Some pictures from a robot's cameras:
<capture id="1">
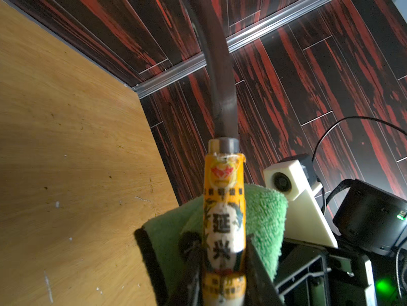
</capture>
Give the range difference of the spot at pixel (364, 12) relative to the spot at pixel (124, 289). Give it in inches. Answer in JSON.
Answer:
{"answer_in": 10.2}
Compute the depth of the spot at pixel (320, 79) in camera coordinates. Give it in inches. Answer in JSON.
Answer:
{"answer_in": 21.9}
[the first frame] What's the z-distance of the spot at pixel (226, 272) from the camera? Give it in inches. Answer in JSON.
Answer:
{"answer_in": 2.3}
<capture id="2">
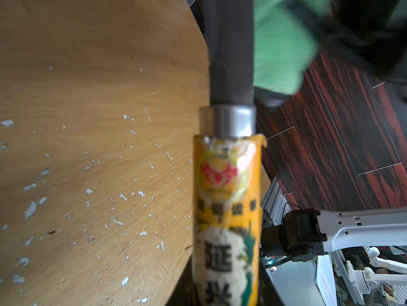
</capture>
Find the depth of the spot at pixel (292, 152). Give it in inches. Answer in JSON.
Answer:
{"answer_in": 23.6}
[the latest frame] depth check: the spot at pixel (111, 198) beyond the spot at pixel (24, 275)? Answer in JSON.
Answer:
{"answer": true}
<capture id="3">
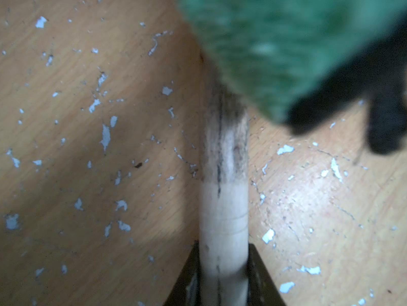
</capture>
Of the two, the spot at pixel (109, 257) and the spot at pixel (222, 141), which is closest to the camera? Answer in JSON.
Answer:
{"answer": "spot at pixel (222, 141)"}
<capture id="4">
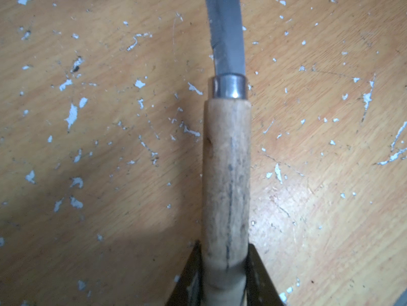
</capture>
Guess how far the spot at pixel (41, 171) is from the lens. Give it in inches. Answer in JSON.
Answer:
{"answer_in": 4.5}
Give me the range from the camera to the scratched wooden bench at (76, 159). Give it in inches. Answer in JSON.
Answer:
{"answer_in": 4.6}
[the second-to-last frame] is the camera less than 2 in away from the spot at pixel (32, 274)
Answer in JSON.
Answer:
{"answer": false}
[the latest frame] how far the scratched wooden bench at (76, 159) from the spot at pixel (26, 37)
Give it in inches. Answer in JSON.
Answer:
{"answer_in": 3.2}
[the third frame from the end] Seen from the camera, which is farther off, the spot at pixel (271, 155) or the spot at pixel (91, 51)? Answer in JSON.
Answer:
{"answer": "spot at pixel (271, 155)"}
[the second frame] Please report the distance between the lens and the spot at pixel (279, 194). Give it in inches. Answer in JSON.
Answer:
{"answer_in": 24.2}
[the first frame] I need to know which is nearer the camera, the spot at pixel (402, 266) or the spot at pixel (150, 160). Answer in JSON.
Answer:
{"answer": "spot at pixel (402, 266)"}
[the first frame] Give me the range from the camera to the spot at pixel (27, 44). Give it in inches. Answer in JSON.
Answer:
{"answer_in": 12.1}
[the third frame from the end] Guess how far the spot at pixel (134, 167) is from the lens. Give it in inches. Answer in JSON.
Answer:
{"answer_in": 10.3}
